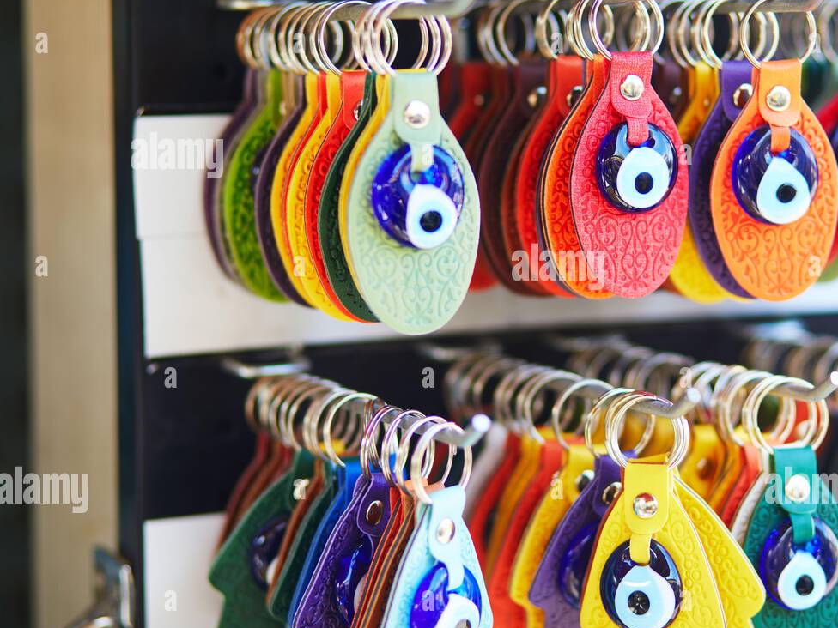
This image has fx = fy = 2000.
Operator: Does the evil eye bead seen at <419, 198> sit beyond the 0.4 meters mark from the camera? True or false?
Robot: True
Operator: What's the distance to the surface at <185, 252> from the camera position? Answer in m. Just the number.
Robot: 0.880
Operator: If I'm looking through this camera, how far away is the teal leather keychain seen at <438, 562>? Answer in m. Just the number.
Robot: 0.746
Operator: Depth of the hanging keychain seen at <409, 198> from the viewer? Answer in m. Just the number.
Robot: 0.732
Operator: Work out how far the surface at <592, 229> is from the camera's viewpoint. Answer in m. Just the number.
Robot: 0.755
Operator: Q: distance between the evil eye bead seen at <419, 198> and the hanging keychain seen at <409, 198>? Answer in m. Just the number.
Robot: 0.003
